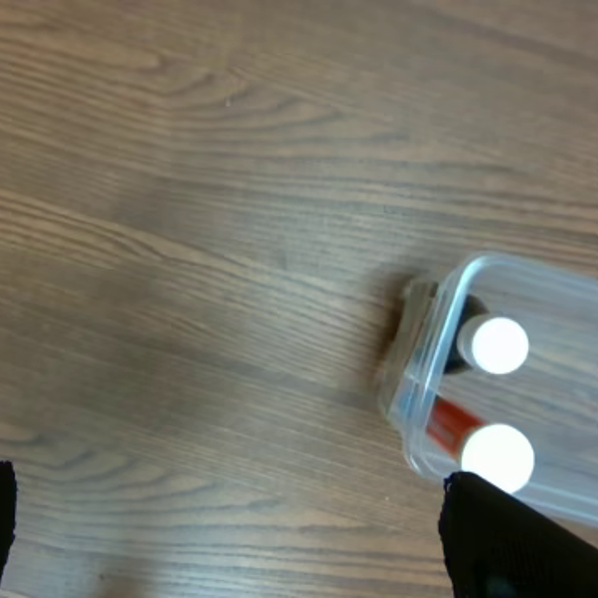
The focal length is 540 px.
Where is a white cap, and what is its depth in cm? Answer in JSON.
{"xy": [492, 338], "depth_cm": 28.0}
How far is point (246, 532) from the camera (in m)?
0.398
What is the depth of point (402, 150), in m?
0.390
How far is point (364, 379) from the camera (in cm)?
39.6
